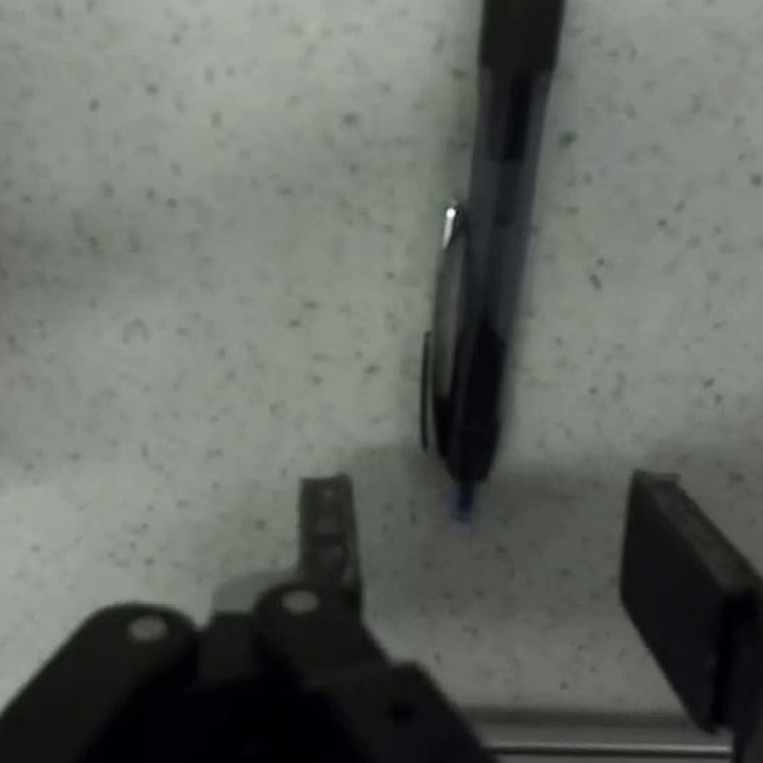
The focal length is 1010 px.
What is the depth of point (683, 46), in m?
0.153
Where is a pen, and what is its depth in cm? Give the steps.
Position in the image: (502, 201)
Edge pixels: (452, 204), (531, 216)
Span in pixels = √((531 − 452)² + (216 − 204)²) = 80 px
Actual span ≈ 1.3 cm
Depth = focal length × actual span ÷ span in pixels = 1010 × 1.3 ÷ 80 = 16.4 cm
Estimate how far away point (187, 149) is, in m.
0.164
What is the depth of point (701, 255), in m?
0.168
